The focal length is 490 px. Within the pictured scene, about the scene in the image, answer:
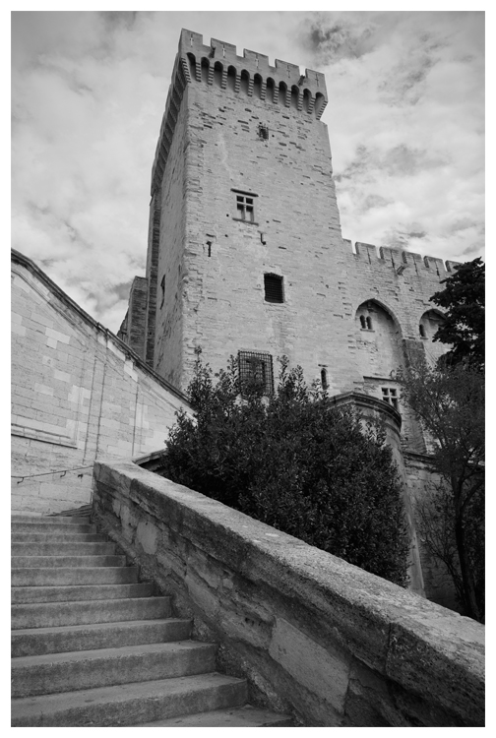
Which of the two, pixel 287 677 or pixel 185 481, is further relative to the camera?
pixel 185 481

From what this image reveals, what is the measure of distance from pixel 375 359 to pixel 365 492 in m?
17.3

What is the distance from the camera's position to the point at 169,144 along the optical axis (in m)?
21.4

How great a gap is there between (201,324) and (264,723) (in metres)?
13.6

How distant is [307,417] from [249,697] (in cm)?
472

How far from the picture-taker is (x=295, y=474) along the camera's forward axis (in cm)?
580

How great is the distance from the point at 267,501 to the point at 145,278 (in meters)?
18.4

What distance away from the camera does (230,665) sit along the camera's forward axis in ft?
9.43

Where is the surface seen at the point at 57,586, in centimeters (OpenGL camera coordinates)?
(-144, -165, -368)

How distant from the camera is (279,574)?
2.65m

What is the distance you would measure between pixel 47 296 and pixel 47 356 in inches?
44.7

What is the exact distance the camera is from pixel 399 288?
24828mm

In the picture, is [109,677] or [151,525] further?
[151,525]

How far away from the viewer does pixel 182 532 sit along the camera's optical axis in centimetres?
363

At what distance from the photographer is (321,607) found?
2.36m

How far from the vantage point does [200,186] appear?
57.2ft

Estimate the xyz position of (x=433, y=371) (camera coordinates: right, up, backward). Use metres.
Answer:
(5.54, -0.07, -14.52)

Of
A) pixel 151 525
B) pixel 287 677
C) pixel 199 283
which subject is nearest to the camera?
pixel 287 677

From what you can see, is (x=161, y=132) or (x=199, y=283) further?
(x=161, y=132)

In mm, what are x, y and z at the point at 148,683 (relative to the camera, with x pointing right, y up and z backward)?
(-542, -1707, -2637)

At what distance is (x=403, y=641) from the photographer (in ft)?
6.49

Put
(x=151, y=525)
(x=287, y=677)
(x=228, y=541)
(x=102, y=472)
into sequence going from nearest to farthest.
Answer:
(x=287, y=677) → (x=228, y=541) → (x=151, y=525) → (x=102, y=472)

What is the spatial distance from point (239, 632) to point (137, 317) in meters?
19.9
